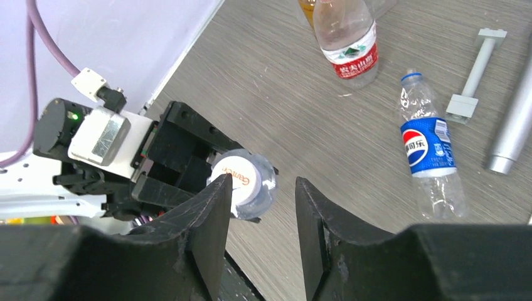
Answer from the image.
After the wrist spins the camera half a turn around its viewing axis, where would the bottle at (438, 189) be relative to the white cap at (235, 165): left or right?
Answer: Left
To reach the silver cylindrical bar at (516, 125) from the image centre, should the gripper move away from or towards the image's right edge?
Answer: Towards
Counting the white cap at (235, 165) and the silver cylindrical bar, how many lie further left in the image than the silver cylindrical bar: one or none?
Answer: One
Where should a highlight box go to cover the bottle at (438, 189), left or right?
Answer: Right
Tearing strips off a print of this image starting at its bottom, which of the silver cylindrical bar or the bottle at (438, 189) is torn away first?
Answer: The bottle
